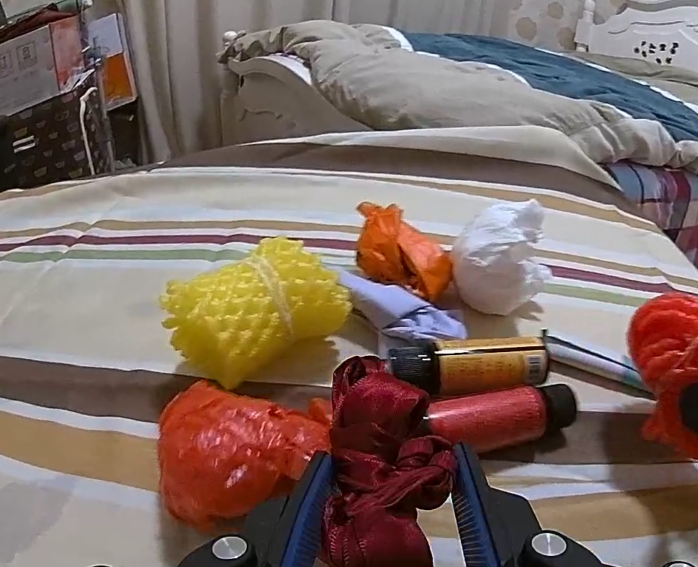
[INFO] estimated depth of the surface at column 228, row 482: 117 mm.
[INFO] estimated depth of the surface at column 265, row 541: 76 mm.
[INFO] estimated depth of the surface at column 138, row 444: 167 mm.
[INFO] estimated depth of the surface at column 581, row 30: 2146 mm.
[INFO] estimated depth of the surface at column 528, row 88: 546 mm.
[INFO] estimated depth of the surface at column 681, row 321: 144 mm.
